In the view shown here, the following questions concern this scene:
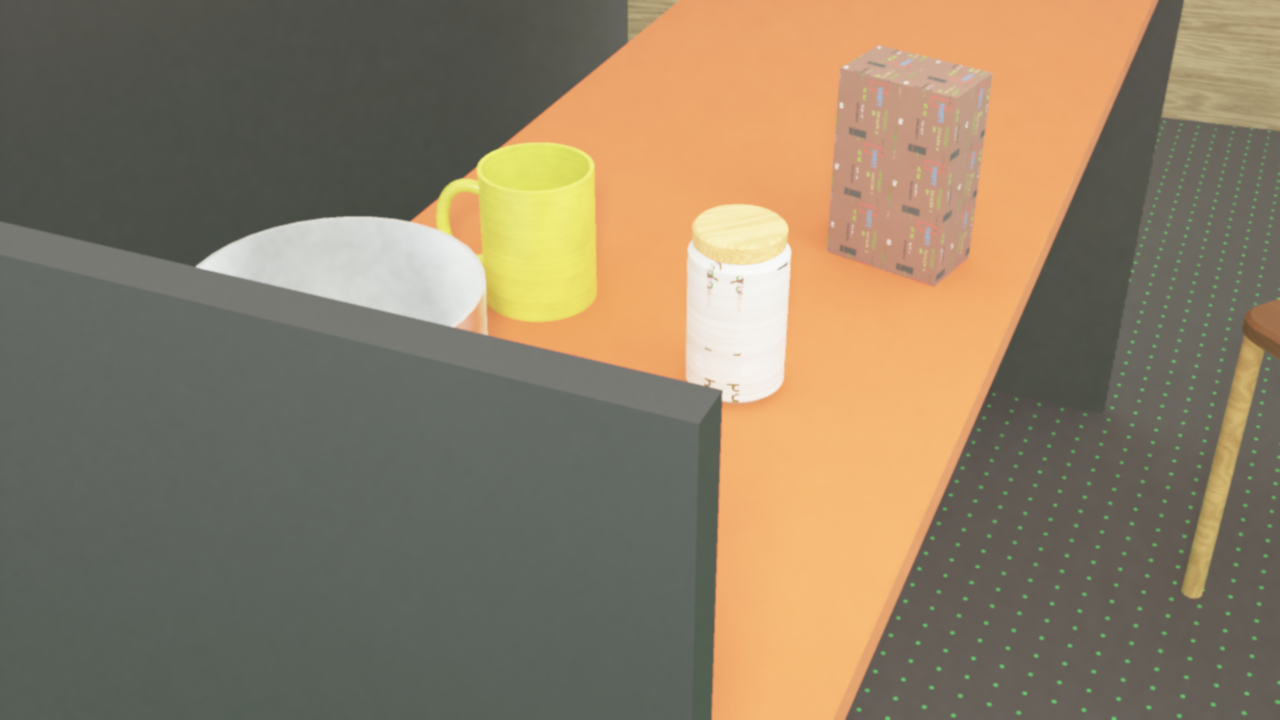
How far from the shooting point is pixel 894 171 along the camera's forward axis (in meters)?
1.210

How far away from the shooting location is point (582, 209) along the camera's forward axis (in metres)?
1.160

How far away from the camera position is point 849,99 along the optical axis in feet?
3.958

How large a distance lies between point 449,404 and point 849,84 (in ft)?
2.550

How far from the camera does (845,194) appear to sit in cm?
124.9

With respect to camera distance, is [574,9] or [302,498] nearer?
[302,498]

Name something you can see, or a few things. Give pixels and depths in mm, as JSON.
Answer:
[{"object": "jar", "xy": [737, 302], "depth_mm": 1042}, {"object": "mug", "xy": [534, 229], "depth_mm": 1148}]

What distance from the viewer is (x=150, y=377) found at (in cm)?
54.6

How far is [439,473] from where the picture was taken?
511 millimetres

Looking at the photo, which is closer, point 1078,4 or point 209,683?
point 209,683

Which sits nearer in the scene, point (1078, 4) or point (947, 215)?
point (947, 215)

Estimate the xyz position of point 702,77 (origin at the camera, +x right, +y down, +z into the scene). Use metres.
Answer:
(0.066, -0.297, 1.613)

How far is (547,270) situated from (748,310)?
192 millimetres

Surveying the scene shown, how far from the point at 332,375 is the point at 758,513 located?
521 mm

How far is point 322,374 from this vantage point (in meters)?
0.509

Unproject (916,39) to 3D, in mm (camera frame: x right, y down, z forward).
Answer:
(308, -357, 1707)

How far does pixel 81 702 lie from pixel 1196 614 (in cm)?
183.1

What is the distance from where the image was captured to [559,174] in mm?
1215
